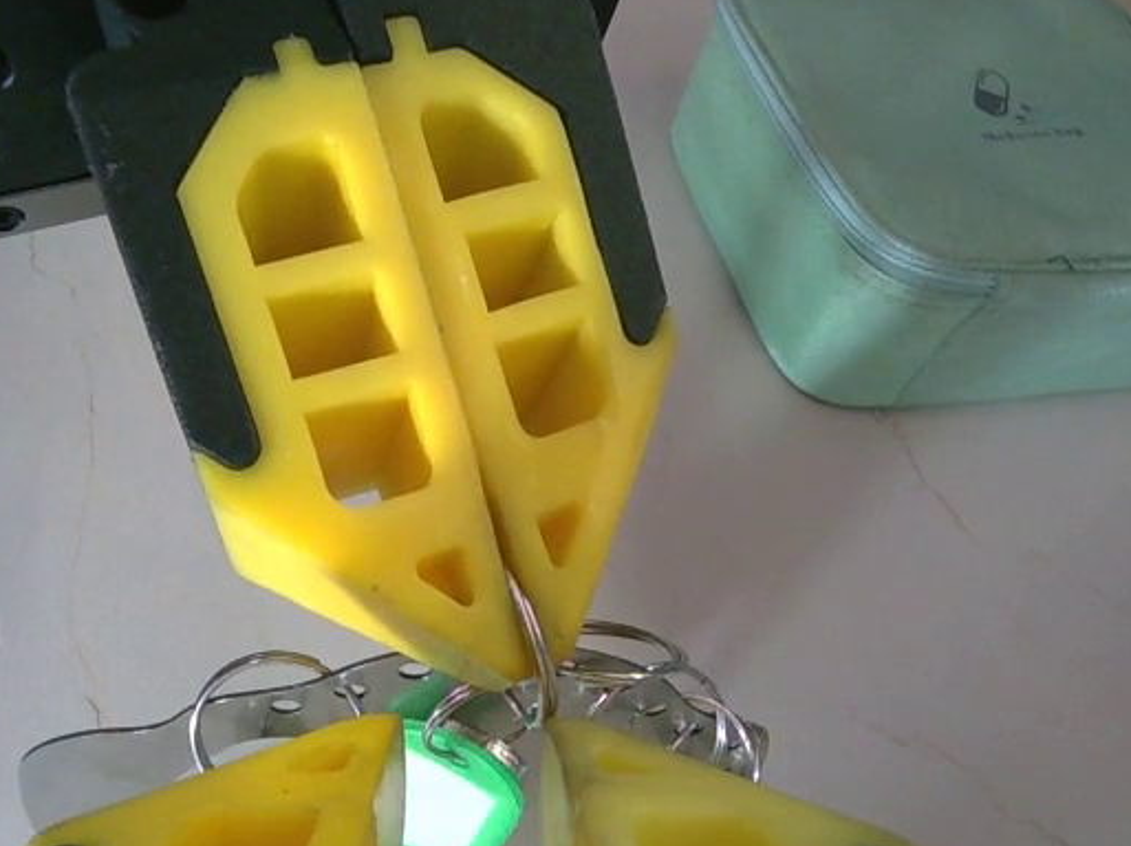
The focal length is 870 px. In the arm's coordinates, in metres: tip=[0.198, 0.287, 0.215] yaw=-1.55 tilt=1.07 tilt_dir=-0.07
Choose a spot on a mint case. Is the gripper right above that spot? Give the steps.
Mint case: at (944, 172)
Where the gripper would land: (477, 756)
Gap right in the image ≈ 0.222 m
Gap up in the image ≈ 0.283 m
Image right, in the arm's axes = (cos(yaw), sin(yaw)) = (cos(-1.55), sin(-1.55)) = (0.021, -1.000)
Image up, in the arm's axes = (-sin(yaw), cos(yaw)) = (1.000, 0.021)
Move = gap right × image right + gap up × image up = 0.222 × (0.021, -1.000) + 0.283 × (1.000, 0.021) = (0.288, -0.216) m
Goal = tip + move = (0.198, 0.287) + (0.288, -0.216) = (0.486, 0.071) m
Distance to move = √(0.288² + (-0.216)²) = 0.360 m
Lined up (within 0.02 m)? 0.360 ≥ 0.02, so no
